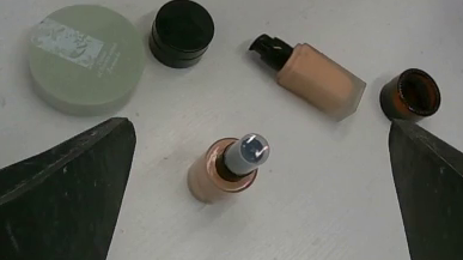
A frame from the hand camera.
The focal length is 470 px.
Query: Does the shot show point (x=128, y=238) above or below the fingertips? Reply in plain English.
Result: Point (x=128, y=238) appears below the fingertips in the shot.
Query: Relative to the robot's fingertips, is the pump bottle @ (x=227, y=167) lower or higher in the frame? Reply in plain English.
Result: In the frame, the pump bottle @ (x=227, y=167) appears lower than the robot's fingertips.
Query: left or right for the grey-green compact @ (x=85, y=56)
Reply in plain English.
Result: In this image, the grey-green compact @ (x=85, y=56) sits on the gripper's left.
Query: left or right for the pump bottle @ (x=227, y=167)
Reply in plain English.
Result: In this image, the pump bottle @ (x=227, y=167) sits on the gripper's left.
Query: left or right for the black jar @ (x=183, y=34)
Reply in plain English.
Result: In this image, the black jar @ (x=183, y=34) sits on the gripper's left.
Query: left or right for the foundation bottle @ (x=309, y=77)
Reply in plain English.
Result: In this image, the foundation bottle @ (x=309, y=77) sits on the gripper's right.
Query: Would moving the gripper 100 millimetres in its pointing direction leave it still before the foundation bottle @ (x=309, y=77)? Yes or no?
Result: yes
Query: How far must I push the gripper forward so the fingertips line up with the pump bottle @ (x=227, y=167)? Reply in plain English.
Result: The approach depth from the fingertips to the pump bottle @ (x=227, y=167) is about 59 millimetres.
